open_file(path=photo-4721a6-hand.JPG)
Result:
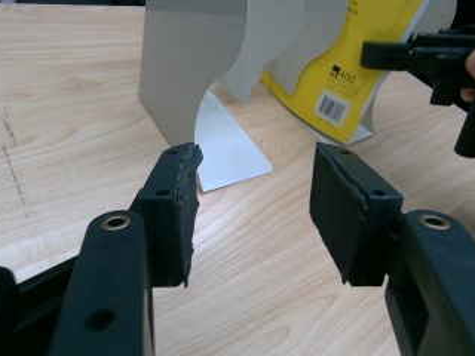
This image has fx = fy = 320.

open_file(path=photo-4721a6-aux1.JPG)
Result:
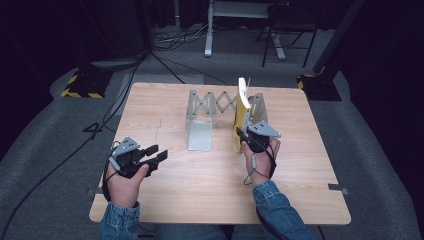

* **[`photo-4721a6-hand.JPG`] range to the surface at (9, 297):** 6 cm
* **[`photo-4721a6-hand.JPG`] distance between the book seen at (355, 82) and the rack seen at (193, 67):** 18 cm
